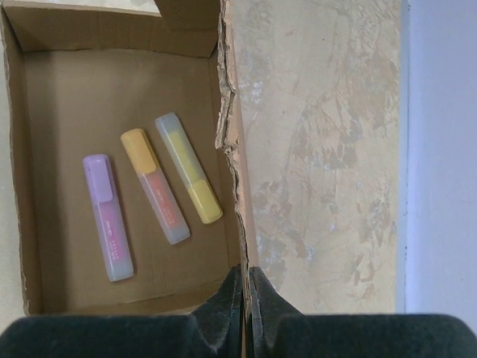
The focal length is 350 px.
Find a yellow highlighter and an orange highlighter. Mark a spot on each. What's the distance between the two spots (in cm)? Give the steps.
Yellow highlighter: at (169, 125), depth ≈ 35.7 cm
Orange highlighter: at (136, 143), depth ≈ 33.7 cm
Gap across the image ≈ 3.4 cm
Depth gap = 35.7 − 33.7 = 2.0 cm
Total distance = √(gap across the image² + depth gap²) = √(3.4² + 2.0²) = 3.9 cm
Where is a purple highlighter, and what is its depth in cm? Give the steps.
Position in the image: (95, 162)
Edges: (94, 155), (122, 279)
Span in the image = √((122 − 94)² + (279 − 155)²) = 127 px
Physical span ≈ 11.8 cm
Depth = focal length × physical span ÷ span in the image = 350 × 11.8 ÷ 127 = 32.5 cm
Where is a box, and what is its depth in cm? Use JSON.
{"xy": [109, 67], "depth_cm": 34.6}
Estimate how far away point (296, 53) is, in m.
0.445
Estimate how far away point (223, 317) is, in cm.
8.5
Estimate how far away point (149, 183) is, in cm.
34.1
